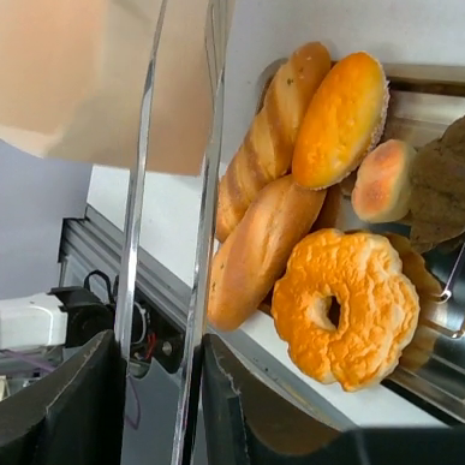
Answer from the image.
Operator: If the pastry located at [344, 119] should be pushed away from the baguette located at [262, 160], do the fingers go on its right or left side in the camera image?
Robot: left
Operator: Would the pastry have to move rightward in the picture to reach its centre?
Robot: no
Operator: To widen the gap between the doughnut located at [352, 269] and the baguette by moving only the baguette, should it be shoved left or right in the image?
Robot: left
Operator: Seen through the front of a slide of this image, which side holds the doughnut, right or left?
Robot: right
